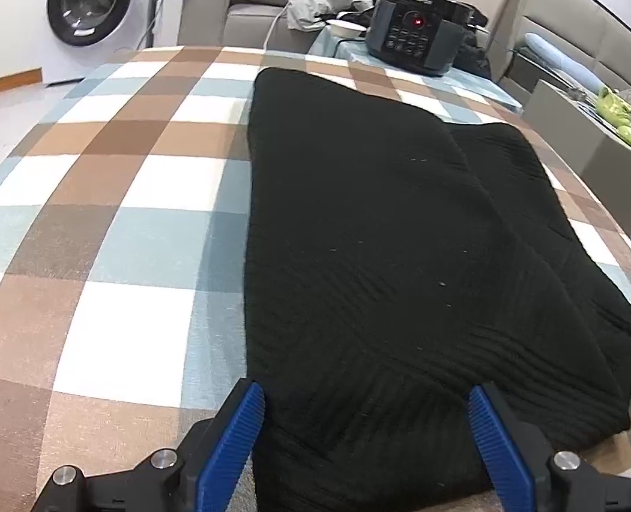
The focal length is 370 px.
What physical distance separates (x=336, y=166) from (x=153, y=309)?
14.1 centimetres

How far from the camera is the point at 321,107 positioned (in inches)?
11.84

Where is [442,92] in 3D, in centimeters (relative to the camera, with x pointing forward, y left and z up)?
(56.0, -20.4, 28.2)

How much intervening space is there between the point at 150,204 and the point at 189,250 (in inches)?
2.23

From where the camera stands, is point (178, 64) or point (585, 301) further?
point (178, 64)

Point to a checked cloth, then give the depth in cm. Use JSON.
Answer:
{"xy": [93, 249], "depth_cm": 20.7}

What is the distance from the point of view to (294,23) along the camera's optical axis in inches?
53.85

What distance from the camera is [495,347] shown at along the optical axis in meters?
0.16

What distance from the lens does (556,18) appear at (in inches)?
88.08

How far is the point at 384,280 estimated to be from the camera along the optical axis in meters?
0.18

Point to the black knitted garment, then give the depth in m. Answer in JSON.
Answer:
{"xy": [406, 273], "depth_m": 0.183}

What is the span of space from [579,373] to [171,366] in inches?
8.43

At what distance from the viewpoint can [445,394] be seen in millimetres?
141

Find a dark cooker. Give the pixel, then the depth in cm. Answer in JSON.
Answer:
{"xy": [415, 30], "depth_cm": 88.2}

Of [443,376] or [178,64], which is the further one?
[178,64]

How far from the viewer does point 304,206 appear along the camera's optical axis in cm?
20.5

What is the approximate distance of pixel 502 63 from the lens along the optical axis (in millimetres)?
2507

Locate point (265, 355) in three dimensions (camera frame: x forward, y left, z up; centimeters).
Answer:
(14.2, 2.0, -3.8)

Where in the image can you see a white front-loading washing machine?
(93, 3)

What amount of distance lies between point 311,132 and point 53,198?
0.21 metres

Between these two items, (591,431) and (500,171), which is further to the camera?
(500,171)

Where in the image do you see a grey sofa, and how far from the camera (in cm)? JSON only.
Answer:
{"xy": [250, 15], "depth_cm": 136.7}
